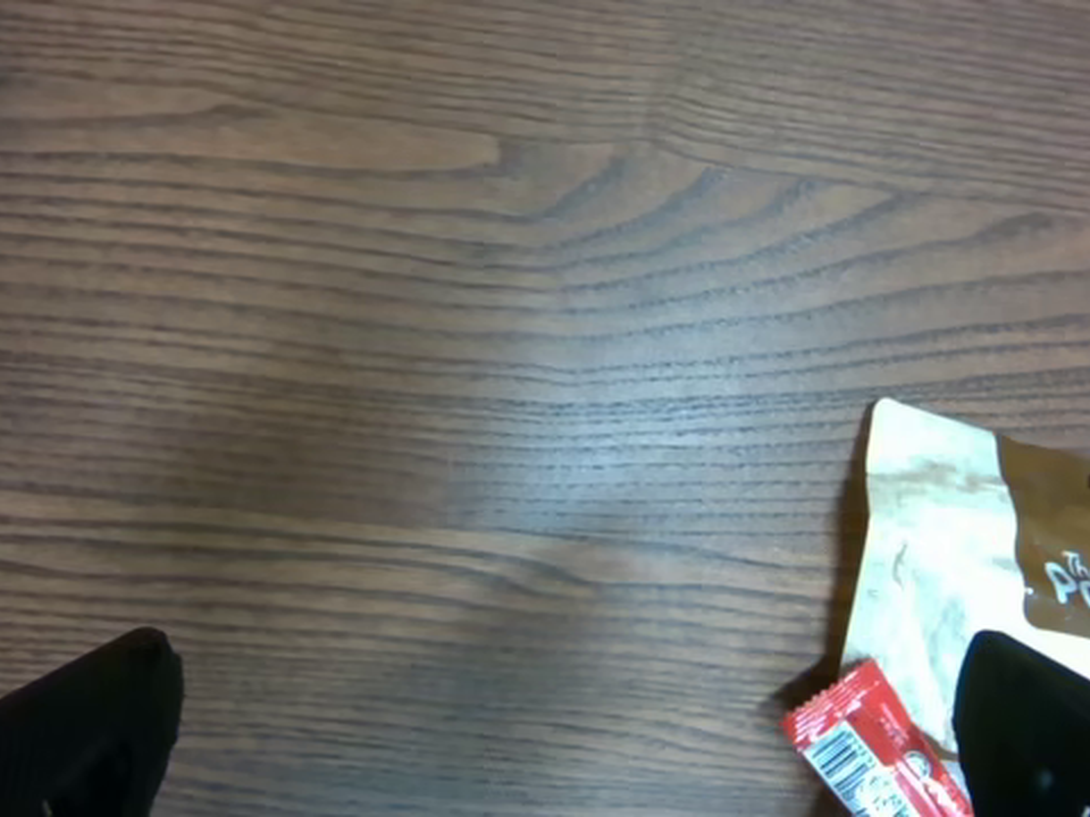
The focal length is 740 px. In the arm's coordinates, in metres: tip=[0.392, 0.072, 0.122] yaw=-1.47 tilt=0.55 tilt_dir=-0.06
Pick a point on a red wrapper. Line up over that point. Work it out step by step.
Red wrapper: pixel (857, 738)
Where the gripper would land: (514, 557)
Offset right in the picture ~ 0.099 m
Offset up in the picture ~ -0.049 m
Picture right, in the arm's axes = (cos(yaw), sin(yaw)) = (cos(-1.47), sin(-1.47)) = (0.101, -0.995)
Picture up, in the arm's axes = (-sin(yaw), cos(yaw)) = (0.995, 0.101)
Move = offset right * picture right + offset up * picture up = 0.099 * (0.101, -0.995) + (-0.049) * (0.995, 0.101) = (-0.039, -0.103) m
Goal = tip + move = (0.392, 0.072) + (-0.039, -0.103) = (0.353, -0.031) m
Length of the move = sqrt((-0.039)**2 + (-0.103)**2) = 0.110 m
Lined up to begin with (within 0.02 m)? 0.110 >= 0.02, so no
